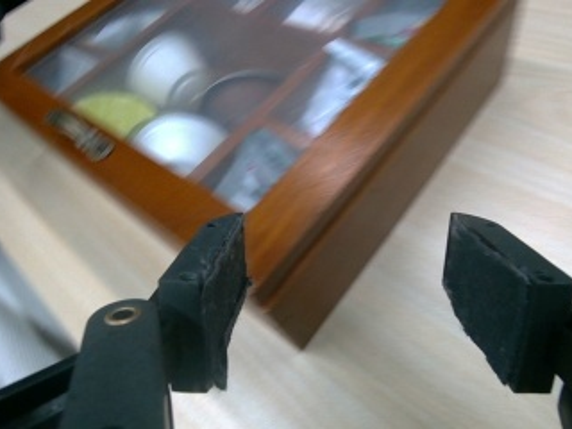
**Question:** Distance of point (294, 140) from the lens? Tell me briefly.
**Answer:** The camera is 164 mm from point (294, 140).

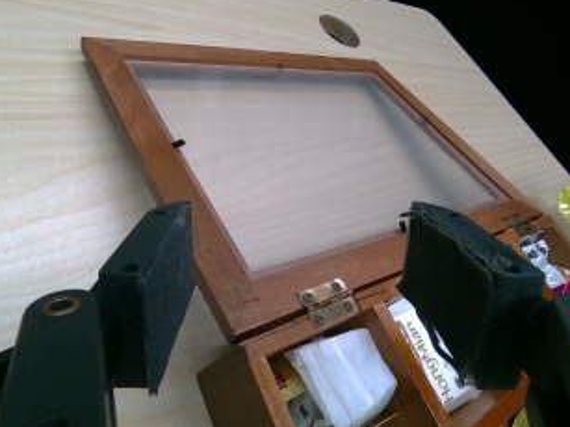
**Question:** Distance of point (390, 294) from the lens? Tell me briefly.
**Answer:** The camera is 178 mm from point (390, 294).

